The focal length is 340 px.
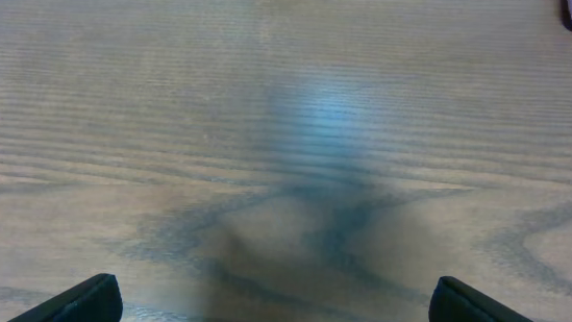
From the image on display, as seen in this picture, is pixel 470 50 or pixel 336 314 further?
pixel 470 50

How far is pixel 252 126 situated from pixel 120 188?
3.65 inches

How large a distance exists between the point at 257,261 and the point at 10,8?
0.285 meters

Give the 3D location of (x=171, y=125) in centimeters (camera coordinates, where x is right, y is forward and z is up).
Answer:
(-7.7, 22.6, 2.4)

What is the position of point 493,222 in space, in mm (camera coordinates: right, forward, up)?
(126, 209, -38)

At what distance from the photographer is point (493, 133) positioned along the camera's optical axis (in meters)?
0.238

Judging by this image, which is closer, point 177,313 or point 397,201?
point 177,313

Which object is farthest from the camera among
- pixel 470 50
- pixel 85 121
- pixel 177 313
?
pixel 470 50

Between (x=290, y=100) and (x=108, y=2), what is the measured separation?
0.176 m

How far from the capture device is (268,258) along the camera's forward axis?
0.629 ft

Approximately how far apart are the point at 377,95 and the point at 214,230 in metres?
0.148

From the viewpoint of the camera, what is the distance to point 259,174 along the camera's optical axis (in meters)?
0.214

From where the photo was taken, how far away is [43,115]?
225mm

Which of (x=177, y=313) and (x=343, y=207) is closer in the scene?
(x=177, y=313)

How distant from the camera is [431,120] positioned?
240 millimetres

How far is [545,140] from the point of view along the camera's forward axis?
0.237 m

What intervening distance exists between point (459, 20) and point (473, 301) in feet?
0.900

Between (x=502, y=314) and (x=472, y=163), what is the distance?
0.580 ft

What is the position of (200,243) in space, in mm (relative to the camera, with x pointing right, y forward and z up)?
(-50, 193, -48)

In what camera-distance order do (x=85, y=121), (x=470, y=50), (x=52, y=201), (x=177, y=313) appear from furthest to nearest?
1. (x=470, y=50)
2. (x=85, y=121)
3. (x=52, y=201)
4. (x=177, y=313)

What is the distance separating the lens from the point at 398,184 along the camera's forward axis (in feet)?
0.711

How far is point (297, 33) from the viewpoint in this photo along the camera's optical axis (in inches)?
10.59

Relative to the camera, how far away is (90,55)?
0.819ft
